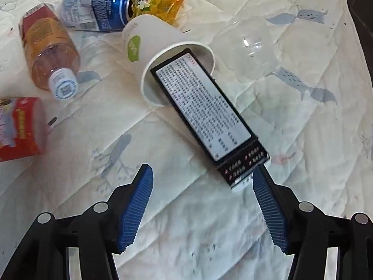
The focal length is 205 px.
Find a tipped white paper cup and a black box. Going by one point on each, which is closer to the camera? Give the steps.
Tipped white paper cup: at (155, 49), depth: about 14.3 cm
Black box: at (205, 119), depth: about 16.9 cm
Depths: 14.3 < 16.9
Closer to the camera: tipped white paper cup
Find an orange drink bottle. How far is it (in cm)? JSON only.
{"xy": [47, 49], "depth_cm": 15.9}
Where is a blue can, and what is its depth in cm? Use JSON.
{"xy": [95, 6], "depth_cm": 20.5}
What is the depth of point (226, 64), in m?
0.226
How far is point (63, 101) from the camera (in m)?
0.197
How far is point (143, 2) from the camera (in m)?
0.218
